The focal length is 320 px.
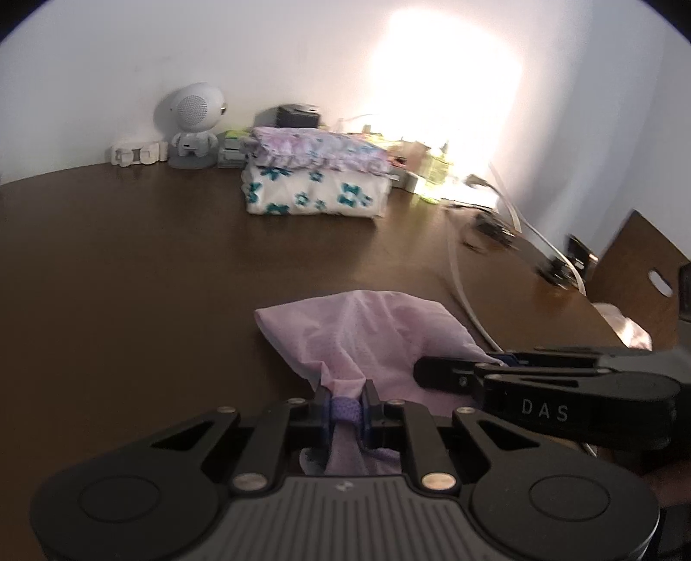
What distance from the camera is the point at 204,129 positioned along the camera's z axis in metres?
0.386

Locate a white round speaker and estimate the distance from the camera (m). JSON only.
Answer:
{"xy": [194, 121], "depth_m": 0.367}

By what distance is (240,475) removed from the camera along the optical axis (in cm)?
6.0

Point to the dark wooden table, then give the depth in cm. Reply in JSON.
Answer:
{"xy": [172, 258], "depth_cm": 24.6}

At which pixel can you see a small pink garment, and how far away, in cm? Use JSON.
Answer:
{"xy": [367, 332], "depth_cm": 18.0}

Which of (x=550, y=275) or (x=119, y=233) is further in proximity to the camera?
(x=550, y=275)

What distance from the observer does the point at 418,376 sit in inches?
7.05

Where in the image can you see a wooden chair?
[639,268]

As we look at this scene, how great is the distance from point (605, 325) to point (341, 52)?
597 millimetres

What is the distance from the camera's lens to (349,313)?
18.5cm

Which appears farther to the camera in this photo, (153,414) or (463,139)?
(463,139)

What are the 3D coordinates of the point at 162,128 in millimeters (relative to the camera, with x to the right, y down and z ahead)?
(-299, -299, 398)

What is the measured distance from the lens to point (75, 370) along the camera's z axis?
14.7 centimetres

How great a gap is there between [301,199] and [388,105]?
0.323 m

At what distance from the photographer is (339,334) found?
0.173m

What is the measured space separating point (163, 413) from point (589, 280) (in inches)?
38.35

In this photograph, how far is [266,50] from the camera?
366 mm

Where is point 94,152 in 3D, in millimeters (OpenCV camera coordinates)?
(-425, -271, 367)

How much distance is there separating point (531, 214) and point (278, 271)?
2.668ft

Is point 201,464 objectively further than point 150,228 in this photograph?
No

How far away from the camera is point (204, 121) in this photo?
1.219 feet
